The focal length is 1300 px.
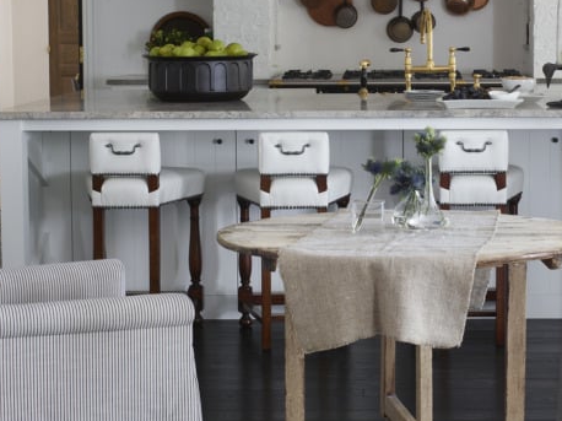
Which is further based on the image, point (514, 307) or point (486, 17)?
point (486, 17)

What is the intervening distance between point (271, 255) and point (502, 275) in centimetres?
189

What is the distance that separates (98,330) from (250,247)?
16.0 inches

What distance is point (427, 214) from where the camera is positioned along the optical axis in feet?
11.0

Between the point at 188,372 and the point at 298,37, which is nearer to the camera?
the point at 188,372

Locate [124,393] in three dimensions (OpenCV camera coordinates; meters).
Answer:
(-0.36, 0.43, 3.11)

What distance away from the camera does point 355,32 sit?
8.16 m

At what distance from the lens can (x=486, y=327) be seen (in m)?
5.17

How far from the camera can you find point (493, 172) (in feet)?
15.8

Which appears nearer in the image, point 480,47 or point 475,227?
point 475,227

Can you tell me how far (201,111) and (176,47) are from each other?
0.42 meters

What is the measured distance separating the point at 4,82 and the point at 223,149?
5864 mm

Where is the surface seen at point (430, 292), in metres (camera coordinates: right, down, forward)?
(0.34, 0.19, 2.97)

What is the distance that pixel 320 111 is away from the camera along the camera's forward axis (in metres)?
4.96

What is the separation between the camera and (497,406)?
409 cm

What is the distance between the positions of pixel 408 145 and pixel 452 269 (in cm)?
244

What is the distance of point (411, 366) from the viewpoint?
464 centimetres

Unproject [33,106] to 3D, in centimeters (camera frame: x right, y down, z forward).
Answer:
(-99, -42, 528)

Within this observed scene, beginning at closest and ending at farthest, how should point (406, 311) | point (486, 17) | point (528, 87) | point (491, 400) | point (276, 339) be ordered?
point (406, 311) < point (491, 400) < point (276, 339) < point (528, 87) < point (486, 17)

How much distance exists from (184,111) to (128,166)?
11.9 inches

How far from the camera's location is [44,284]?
3.48m

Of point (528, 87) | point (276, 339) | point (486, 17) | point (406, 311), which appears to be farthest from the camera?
point (486, 17)

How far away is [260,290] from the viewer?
5402 millimetres
